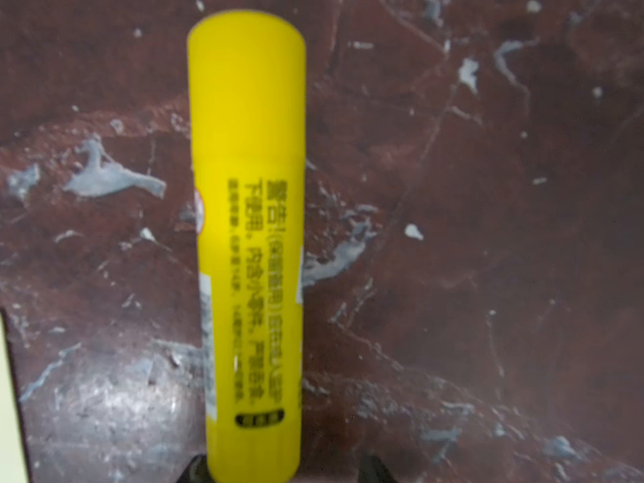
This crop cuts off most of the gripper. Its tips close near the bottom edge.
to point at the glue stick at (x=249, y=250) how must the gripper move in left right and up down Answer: 0.8cm to the left, 6.4cm up
